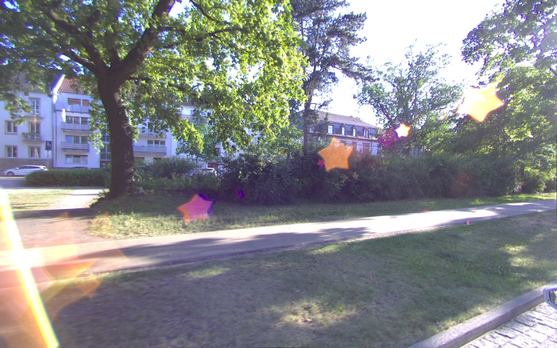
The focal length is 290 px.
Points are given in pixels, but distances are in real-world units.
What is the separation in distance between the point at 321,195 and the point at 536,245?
21.1 feet

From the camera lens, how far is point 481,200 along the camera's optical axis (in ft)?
46.1

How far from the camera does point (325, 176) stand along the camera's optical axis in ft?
33.6

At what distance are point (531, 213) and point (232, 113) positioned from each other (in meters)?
10.9

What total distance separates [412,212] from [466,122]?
2108cm

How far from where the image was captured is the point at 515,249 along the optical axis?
5.60m

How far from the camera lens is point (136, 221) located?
6443 millimetres

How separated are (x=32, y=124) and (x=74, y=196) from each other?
4247 centimetres

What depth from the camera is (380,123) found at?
54.3 meters

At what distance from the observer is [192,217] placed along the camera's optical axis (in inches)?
278

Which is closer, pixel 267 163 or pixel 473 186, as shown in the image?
pixel 267 163

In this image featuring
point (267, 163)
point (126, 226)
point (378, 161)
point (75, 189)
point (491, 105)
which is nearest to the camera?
point (126, 226)

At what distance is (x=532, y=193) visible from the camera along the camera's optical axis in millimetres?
18680

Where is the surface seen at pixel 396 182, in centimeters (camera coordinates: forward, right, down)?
(1279, 517, 29)

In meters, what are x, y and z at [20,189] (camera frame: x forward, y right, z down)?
(17.70, -16.14, 0.82)

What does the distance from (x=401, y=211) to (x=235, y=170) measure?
5.66 metres

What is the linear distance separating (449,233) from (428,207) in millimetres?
4470

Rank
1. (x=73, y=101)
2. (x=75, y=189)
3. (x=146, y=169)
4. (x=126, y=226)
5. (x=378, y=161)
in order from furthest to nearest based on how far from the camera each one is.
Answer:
(x=73, y=101) > (x=146, y=169) > (x=75, y=189) > (x=378, y=161) > (x=126, y=226)

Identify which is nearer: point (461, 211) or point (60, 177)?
point (461, 211)

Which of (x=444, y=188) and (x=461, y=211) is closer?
(x=461, y=211)

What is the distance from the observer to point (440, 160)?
15083 mm

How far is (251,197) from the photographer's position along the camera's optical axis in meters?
9.28

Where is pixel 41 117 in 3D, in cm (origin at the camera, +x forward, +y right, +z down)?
(4086, -3414, -813)
